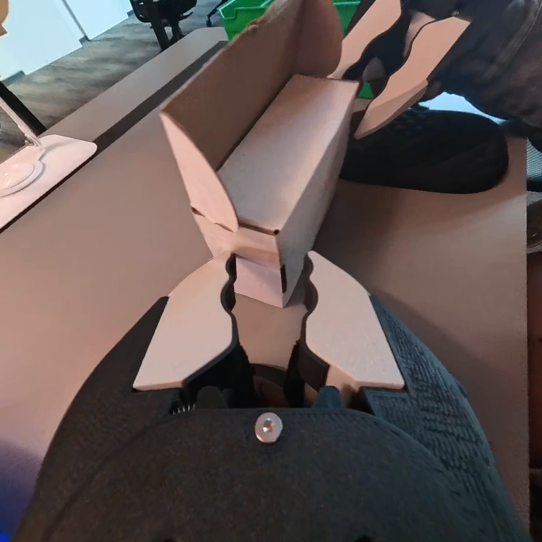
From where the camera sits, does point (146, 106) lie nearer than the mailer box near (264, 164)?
No.
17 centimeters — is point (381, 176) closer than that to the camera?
No.
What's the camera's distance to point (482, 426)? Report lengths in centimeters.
Roughly 14.3 centimeters.
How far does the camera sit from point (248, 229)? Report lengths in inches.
I'd say 4.6 inches.
